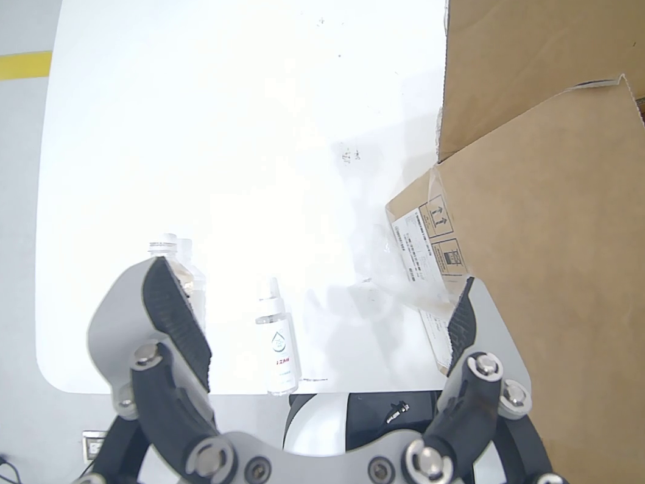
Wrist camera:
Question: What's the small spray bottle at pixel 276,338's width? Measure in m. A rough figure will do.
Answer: 0.04m

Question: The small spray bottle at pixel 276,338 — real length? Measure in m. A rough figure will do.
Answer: 0.14m

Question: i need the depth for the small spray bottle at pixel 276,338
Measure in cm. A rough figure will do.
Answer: 34cm

